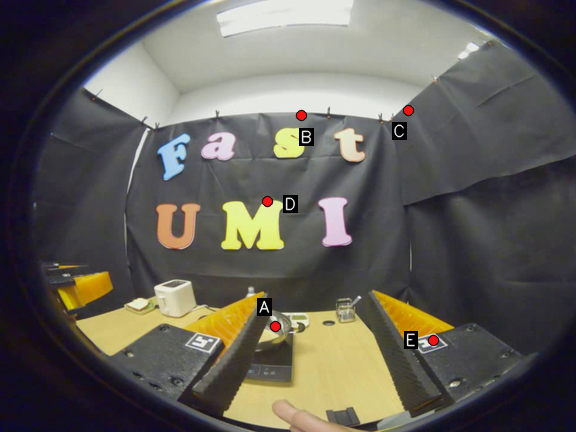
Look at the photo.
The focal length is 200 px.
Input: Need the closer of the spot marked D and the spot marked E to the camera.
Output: spot marked E
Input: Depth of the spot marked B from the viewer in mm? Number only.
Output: 1261
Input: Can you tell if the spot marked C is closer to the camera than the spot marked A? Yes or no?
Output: no
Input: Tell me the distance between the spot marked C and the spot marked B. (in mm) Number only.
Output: 765
